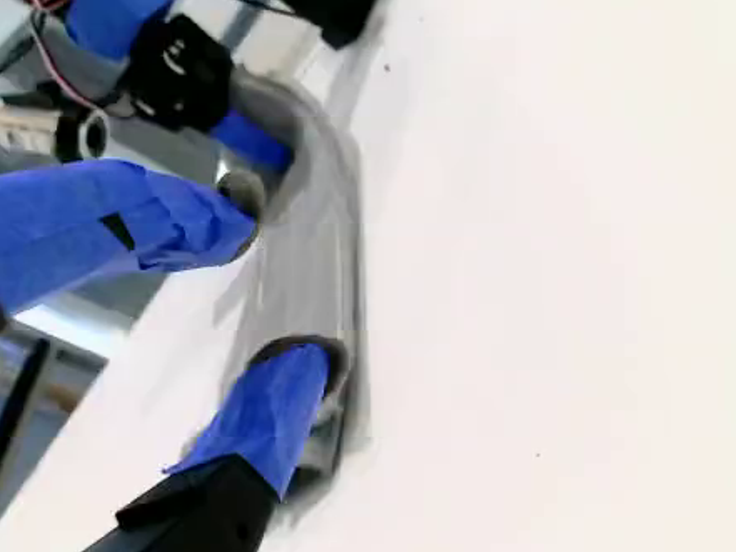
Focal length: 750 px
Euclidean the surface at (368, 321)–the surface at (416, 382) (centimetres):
7.2
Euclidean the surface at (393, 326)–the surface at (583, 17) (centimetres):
16.5
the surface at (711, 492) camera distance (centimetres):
16.6
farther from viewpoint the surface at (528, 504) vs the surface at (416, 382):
surface at (416, 382)
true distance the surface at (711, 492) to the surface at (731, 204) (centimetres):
8.1
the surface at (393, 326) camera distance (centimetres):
33.4
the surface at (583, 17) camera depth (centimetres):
34.3
